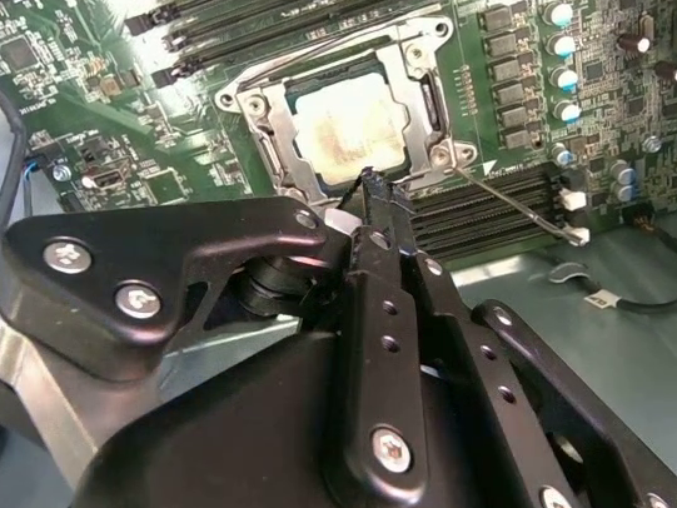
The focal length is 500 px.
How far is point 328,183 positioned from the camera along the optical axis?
225 millimetres

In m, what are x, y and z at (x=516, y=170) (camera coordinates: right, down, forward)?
(0.083, -0.039, 0.229)

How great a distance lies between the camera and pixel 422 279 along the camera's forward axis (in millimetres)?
118

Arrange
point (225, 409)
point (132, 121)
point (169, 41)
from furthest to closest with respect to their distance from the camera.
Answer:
point (132, 121) > point (169, 41) > point (225, 409)

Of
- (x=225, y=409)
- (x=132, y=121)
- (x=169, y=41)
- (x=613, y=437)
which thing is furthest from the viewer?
(x=132, y=121)

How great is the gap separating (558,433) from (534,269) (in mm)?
162

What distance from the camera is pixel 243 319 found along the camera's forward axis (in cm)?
10.5

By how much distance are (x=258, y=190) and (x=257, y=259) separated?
13.6 cm

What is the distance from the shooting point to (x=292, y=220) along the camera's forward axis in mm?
109

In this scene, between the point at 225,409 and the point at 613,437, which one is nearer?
the point at 225,409

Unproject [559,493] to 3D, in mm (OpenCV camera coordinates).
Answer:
(30, 33, 68)

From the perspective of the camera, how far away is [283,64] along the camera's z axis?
0.20m

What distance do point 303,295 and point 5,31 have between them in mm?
182

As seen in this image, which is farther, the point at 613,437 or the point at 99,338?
the point at 613,437

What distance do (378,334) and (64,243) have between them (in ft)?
0.17

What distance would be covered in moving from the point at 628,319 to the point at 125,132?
0.23 m

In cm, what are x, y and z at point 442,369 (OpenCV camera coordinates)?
(2.0, 2.2, 9.5)

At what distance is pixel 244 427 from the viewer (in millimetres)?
64

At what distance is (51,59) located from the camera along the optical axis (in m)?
0.20

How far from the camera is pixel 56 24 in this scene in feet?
0.64

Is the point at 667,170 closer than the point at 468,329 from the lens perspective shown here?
No

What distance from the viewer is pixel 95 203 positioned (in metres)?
0.24

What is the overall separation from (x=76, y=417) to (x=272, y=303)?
50mm
